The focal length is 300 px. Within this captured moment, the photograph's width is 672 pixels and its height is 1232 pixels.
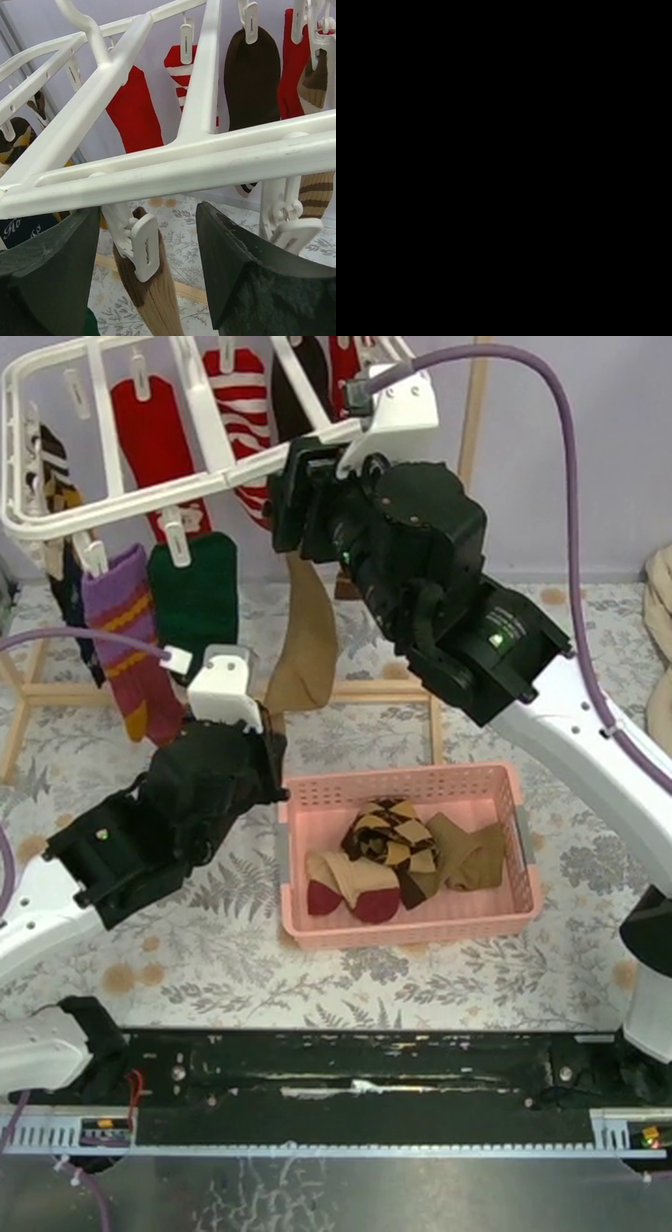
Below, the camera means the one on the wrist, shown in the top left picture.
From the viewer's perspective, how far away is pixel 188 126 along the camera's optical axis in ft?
0.449

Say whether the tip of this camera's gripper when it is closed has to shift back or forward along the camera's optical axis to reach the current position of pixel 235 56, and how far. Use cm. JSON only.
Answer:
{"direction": "forward", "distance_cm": 21.3}

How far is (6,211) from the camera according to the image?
0.130 m

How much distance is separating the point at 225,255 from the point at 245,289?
0.020 m

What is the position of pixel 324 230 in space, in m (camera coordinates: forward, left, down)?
(0.645, -0.325, 0.131)

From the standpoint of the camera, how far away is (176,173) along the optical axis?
11.0 cm

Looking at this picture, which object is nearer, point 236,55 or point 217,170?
point 217,170

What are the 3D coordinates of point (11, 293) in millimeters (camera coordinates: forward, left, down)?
(53, 29, 23)

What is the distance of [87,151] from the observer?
2.843 ft

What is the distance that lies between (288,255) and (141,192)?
55 millimetres

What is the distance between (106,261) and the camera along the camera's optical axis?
678 millimetres

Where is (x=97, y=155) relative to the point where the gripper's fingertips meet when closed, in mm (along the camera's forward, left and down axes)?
(711, 193, -55)

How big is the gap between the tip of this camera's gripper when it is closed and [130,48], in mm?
185

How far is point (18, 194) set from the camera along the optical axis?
12.8 centimetres

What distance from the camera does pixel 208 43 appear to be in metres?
0.217

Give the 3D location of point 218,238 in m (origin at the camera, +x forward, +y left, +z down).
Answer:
(0.100, -0.016, 0.023)

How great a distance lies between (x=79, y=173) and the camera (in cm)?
13.5

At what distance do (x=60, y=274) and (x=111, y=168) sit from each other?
0.186 ft

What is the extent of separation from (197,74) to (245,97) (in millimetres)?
229

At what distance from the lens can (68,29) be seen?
1.905ft

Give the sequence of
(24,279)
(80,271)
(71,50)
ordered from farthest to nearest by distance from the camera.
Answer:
(71,50), (80,271), (24,279)

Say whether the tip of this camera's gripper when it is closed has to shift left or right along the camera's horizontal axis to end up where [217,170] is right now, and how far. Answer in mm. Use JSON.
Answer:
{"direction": "right", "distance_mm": 27}

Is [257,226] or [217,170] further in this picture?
[257,226]

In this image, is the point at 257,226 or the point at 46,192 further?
the point at 257,226

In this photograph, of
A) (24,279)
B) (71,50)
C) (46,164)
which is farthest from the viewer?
(71,50)

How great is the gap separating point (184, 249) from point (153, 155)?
1.895 ft

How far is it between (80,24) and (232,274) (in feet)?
0.691
